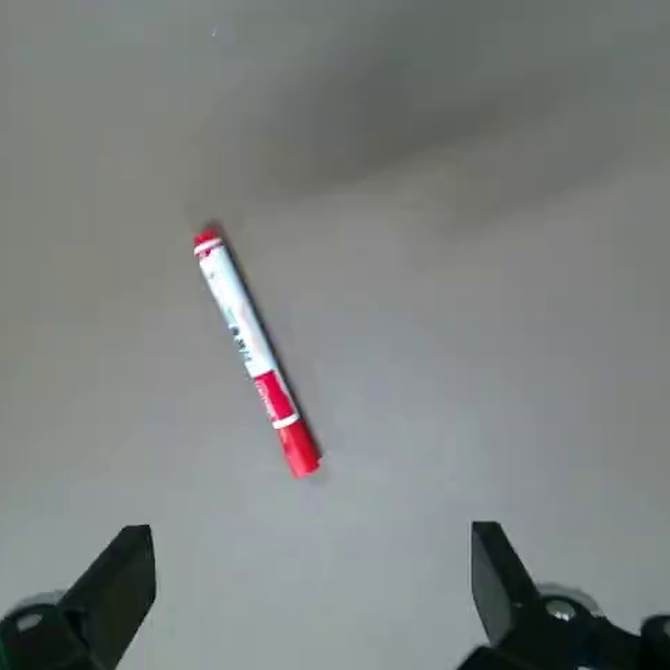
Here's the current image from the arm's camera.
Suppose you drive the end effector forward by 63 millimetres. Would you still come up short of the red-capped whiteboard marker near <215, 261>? Yep.
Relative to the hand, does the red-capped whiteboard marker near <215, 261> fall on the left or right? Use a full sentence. Horizontally, the red-capped whiteboard marker near <215, 261> is offset from the gripper to the left.
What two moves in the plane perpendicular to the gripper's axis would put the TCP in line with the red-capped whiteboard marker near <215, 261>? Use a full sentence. Move the gripper 62 millimetres to the left and 79 millimetres up.
